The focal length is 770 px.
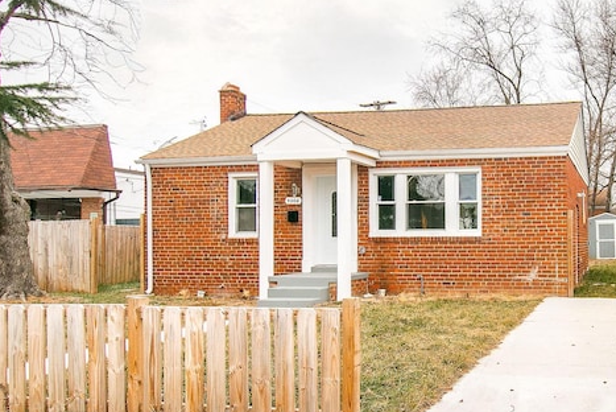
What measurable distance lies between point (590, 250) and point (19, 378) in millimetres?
32856

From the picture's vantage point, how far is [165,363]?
5846 mm

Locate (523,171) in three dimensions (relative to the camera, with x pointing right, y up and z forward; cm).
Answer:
(457, 74, 1623)

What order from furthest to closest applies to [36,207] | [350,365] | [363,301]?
1. [36,207]
2. [363,301]
3. [350,365]

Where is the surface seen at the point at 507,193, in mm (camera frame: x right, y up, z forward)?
(4253, 268, 16289)

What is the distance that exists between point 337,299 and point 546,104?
8.15 metres

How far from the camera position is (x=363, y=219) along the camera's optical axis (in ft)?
56.6

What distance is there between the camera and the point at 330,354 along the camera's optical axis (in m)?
5.49

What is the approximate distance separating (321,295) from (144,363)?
993 centimetres

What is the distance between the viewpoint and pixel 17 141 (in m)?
27.5

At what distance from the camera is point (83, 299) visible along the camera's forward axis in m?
17.3

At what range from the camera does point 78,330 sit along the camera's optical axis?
6.02m

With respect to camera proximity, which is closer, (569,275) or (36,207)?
(569,275)

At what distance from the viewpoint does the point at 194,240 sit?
18.4m

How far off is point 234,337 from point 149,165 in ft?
44.4

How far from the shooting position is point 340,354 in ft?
18.0

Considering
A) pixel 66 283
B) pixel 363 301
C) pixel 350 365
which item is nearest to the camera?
pixel 350 365

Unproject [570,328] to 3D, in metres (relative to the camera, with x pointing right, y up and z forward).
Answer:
(3.94, -1.83, 11.36)

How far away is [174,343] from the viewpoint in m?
5.86

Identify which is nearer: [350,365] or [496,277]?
[350,365]

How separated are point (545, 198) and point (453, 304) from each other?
3.28m

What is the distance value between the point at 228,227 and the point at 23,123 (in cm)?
953
